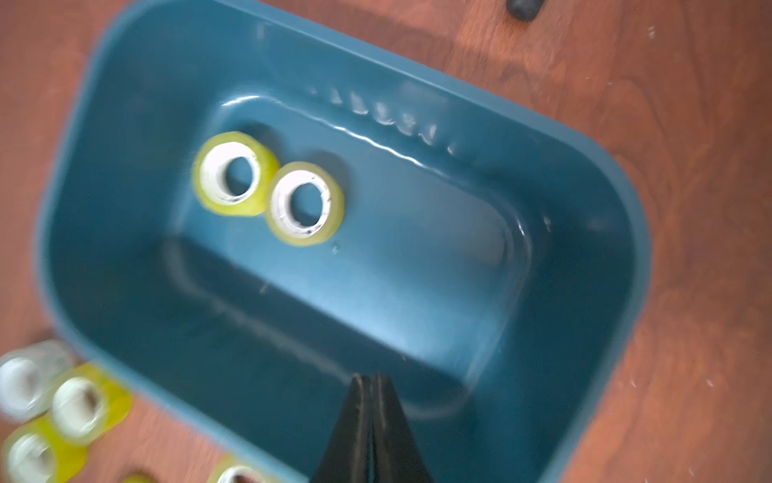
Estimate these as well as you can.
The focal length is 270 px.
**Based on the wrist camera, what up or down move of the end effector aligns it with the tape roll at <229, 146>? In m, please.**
up by 0.061

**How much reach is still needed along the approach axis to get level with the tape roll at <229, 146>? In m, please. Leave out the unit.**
0.106

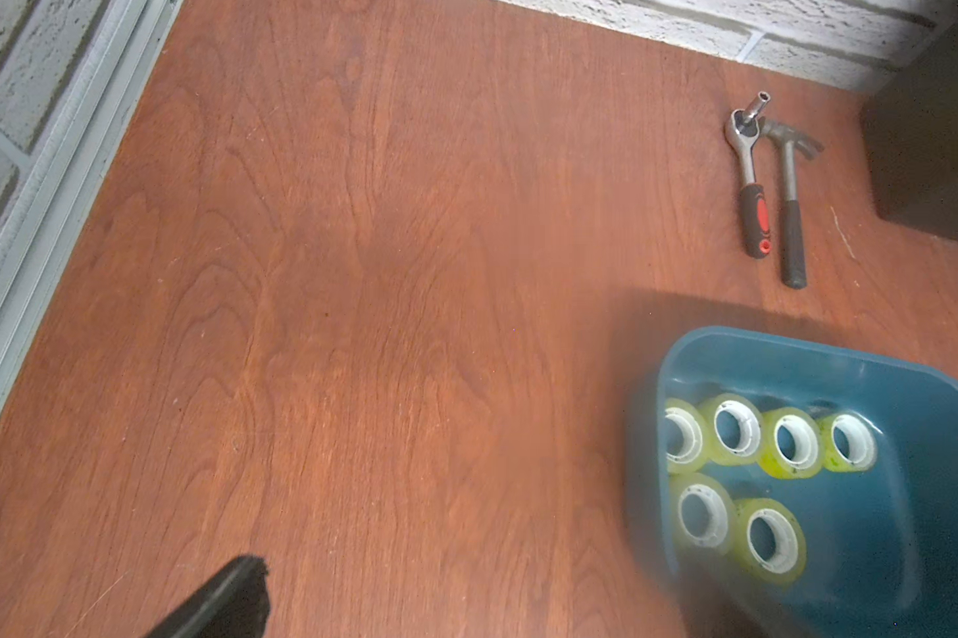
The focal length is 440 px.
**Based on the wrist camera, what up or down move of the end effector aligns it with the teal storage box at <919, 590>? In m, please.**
down by 0.211

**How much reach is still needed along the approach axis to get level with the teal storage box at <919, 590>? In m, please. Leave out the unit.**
0.129

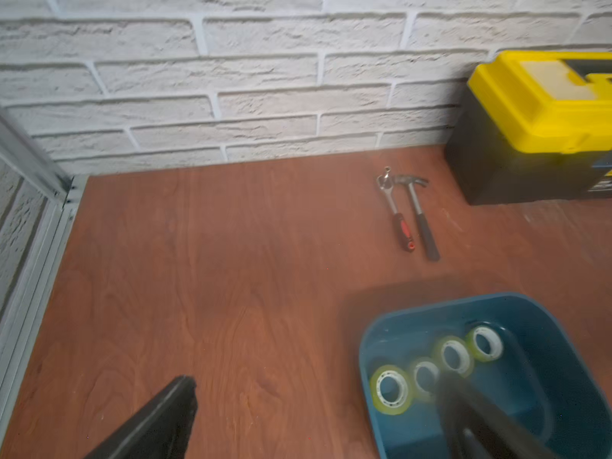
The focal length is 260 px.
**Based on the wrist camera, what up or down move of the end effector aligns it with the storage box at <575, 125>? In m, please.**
up by 0.057

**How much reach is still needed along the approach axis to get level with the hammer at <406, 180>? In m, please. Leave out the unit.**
0.409

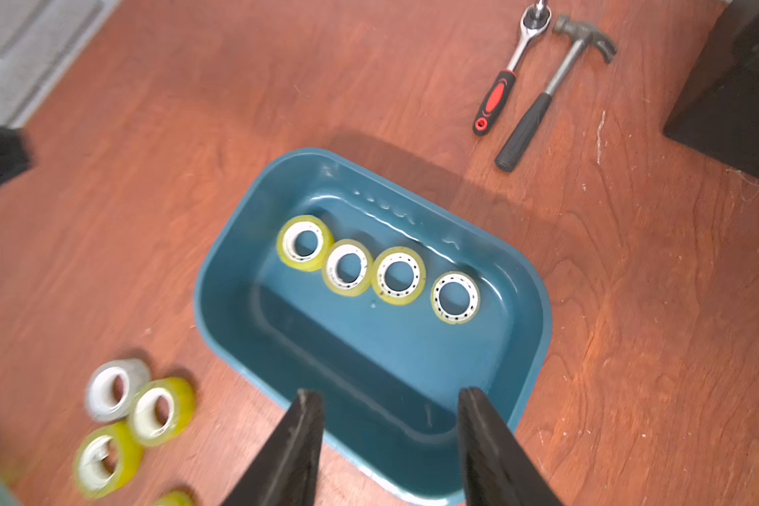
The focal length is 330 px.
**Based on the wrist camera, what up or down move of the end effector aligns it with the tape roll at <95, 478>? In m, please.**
down by 0.216

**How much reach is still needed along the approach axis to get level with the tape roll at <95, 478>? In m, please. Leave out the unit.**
0.096

